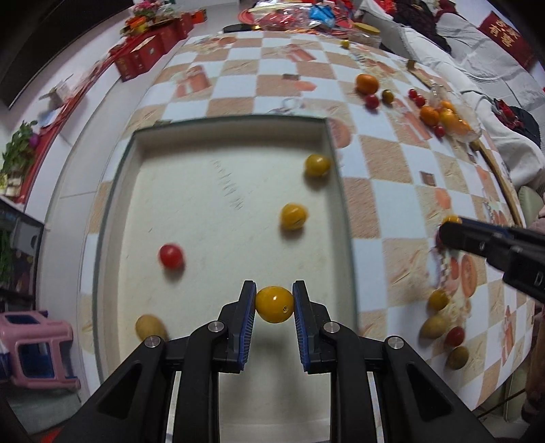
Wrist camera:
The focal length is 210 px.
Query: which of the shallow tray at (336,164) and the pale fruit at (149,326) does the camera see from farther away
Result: The shallow tray.
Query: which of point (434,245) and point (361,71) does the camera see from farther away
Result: Point (361,71).
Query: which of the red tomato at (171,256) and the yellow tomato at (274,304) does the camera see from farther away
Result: The red tomato.
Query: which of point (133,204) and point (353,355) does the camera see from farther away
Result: Point (133,204).
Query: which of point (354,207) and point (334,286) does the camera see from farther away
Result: Point (354,207).
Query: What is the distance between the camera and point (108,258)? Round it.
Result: Somewhere near 15 cm.
